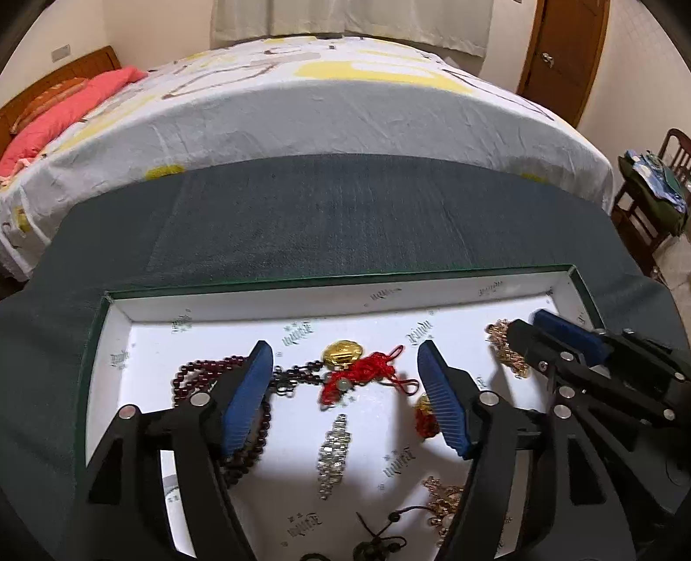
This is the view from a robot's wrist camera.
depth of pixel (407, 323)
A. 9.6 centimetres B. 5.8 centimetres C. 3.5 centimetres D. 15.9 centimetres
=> D.
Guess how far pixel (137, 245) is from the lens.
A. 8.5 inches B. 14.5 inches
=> A.
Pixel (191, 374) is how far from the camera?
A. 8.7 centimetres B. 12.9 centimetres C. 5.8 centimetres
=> B.
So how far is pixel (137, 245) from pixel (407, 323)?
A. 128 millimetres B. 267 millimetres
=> B.
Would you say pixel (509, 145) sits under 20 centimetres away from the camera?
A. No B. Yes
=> A.
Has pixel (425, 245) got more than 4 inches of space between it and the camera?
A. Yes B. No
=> A.
